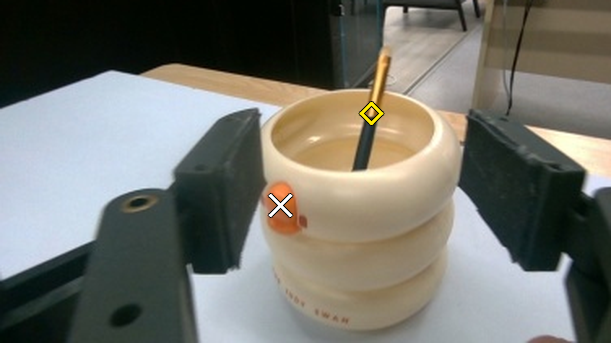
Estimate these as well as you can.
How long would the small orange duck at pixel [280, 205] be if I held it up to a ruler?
20 mm
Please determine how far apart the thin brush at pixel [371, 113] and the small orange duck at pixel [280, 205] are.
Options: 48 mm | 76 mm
76 mm
